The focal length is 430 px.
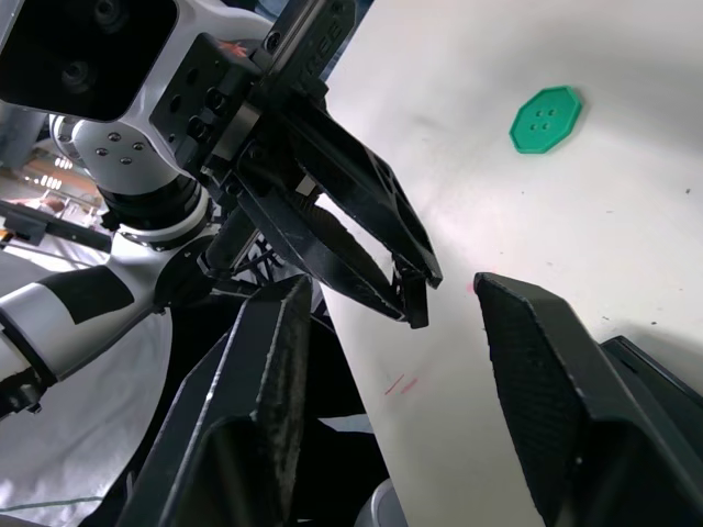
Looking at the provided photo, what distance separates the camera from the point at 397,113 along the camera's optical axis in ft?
1.43

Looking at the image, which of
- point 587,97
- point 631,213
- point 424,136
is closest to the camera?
point 631,213

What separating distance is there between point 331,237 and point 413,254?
2.4cm

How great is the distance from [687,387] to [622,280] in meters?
0.06

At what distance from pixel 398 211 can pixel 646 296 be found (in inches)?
5.94

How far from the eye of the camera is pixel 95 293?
28.2 cm

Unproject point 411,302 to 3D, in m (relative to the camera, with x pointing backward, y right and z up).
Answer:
(-0.103, 0.015, -0.011)

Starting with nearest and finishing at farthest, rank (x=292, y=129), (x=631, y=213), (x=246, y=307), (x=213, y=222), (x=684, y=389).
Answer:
(x=246, y=307), (x=292, y=129), (x=684, y=389), (x=631, y=213), (x=213, y=222)

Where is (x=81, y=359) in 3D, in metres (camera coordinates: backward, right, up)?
(-0.280, -0.177, -0.068)

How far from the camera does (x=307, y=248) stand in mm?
112

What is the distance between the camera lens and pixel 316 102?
12.8cm

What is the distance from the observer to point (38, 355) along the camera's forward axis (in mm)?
252

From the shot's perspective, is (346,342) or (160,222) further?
(346,342)

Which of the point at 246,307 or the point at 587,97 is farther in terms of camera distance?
the point at 587,97

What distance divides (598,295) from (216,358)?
200 millimetres

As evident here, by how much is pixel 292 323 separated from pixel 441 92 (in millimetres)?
357

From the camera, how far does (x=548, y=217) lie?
0.808 ft

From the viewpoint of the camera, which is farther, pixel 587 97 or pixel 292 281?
pixel 587 97

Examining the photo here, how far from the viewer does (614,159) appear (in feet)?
0.74

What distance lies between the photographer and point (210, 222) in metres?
0.31

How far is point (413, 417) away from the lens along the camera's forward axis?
27.6 centimetres

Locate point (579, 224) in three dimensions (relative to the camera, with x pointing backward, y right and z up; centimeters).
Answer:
(-22.9, 12.4, 1.7)

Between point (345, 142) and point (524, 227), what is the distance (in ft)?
0.59
